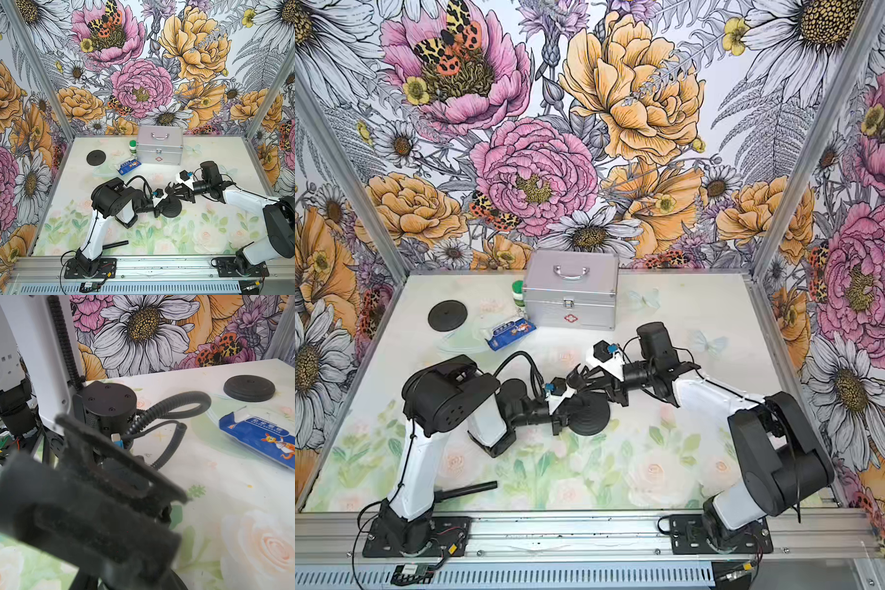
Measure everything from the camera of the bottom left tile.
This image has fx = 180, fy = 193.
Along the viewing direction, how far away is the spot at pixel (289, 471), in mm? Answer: 329 millimeters
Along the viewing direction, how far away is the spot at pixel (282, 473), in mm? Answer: 325 millimeters
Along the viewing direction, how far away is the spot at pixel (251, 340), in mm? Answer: 656 millimeters
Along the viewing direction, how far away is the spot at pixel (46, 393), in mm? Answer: 212 millimeters
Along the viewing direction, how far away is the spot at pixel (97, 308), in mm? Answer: 529 millimeters
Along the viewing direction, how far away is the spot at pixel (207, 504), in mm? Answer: 282 millimeters
